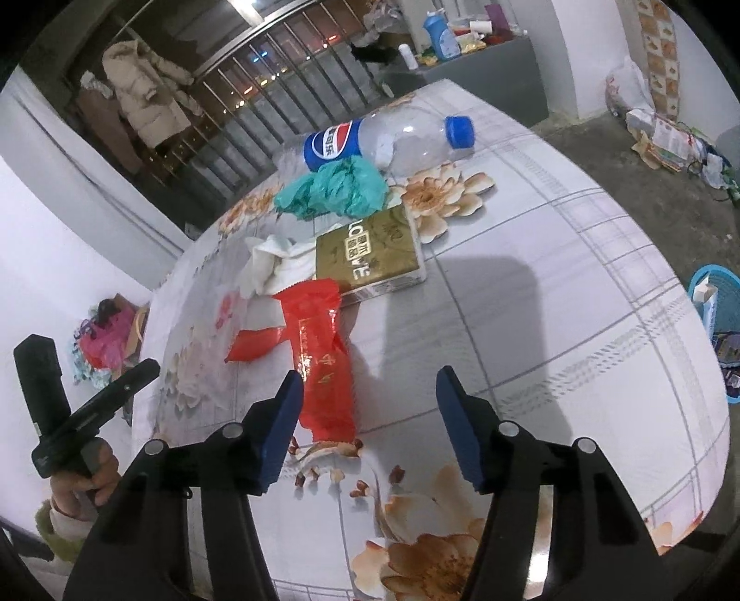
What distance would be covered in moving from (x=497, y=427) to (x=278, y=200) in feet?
0.900

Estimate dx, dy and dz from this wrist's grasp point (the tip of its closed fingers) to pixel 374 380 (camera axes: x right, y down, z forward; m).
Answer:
(0.003, 0.009, 0.042)

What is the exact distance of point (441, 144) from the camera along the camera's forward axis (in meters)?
0.222

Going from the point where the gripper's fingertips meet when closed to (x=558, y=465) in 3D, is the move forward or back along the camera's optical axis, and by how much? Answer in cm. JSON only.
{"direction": "back", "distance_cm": 7.0}

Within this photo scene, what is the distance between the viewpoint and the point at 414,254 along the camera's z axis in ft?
0.565

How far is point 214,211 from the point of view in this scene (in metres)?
2.289

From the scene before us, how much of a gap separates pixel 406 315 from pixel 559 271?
0.103 metres

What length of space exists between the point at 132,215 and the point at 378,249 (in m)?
1.500

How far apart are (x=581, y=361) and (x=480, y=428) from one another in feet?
0.282

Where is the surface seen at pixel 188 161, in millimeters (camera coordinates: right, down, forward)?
(-1557, -1256, 1887)

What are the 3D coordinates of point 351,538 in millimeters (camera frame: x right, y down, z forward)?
(-9, 131, 121)

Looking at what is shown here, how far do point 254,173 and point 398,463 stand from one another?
264.0 centimetres

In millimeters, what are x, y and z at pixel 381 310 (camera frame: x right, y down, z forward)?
(10, 3, 196)

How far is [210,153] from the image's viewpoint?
1934 mm

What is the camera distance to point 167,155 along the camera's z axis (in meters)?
1.699

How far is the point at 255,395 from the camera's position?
21.5cm

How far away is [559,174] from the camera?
0.578 ft

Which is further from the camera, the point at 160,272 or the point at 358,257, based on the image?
the point at 160,272

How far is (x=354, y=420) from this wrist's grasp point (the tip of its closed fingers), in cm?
4.9

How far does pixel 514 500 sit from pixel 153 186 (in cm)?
260.6

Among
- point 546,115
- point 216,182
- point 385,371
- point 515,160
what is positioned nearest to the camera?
point 385,371

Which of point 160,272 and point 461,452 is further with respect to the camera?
point 160,272

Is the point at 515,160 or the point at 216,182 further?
the point at 216,182

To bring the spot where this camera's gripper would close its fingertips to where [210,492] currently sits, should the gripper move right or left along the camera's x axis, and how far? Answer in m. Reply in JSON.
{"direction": "left", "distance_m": 0.039}

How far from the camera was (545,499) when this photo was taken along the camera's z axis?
89mm

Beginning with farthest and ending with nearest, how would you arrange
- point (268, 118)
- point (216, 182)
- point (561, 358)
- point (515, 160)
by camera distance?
point (216, 182)
point (268, 118)
point (515, 160)
point (561, 358)

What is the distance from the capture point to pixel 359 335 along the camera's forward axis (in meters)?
0.194
